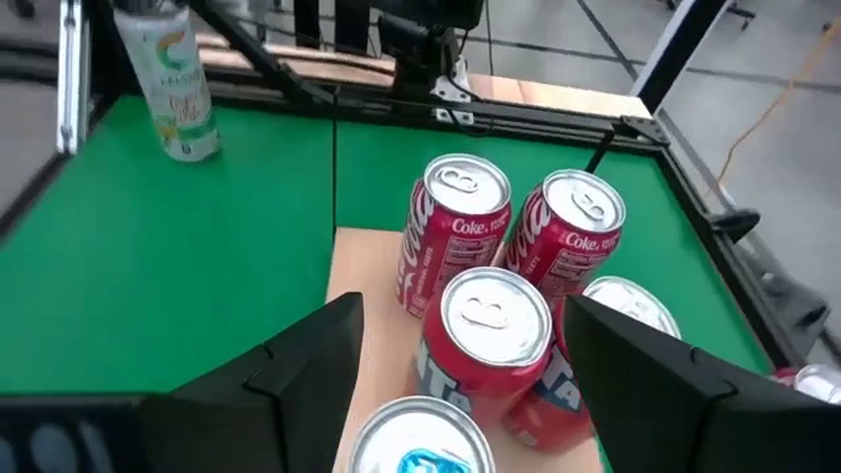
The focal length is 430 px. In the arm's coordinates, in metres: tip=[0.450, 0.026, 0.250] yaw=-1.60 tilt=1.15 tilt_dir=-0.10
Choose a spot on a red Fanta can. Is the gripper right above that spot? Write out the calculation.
Red Fanta can: pixel (489, 344)
Spot straight below the gripper: (424, 420)
Offset right in the picture ≈ 0.030 m
Offset up in the picture ≈ 0.039 m
Picture right, in the arm's axes = (cos(yaw), sin(yaw)) = (cos(-1.60), sin(-1.60)) = (-0.029, -1.000)
Picture up, in the arm's axes = (-sin(yaw), cos(yaw)) = (1.000, -0.029)
Move = offset right × picture right + offset up × picture up = 0.030 × (-0.029, -1.000) + 0.039 × (1.000, -0.029) = (0.038, -0.031) m
New position = tip + move = (0.450, 0.026) + (0.038, -0.031) = (0.488, -0.005) m
Distance to move = √(0.038² + (-0.031)²) = 0.049 m
Lined up (within 0.02 m)? 0.049 ≥ 0.02, so no
